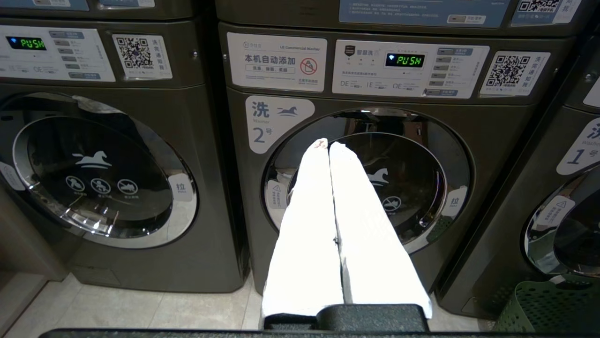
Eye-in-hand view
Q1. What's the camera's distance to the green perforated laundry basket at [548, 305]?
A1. about 98.8 centimeters

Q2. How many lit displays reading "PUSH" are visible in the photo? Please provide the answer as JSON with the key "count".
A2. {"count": 2}

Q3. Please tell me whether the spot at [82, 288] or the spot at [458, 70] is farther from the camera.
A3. the spot at [82, 288]

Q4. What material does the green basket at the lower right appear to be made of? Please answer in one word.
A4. Plastic

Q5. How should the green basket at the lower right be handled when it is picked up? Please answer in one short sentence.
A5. Grip it firmly by its rim and keep it upright while lifting.

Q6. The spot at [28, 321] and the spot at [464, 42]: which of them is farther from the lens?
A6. the spot at [28, 321]

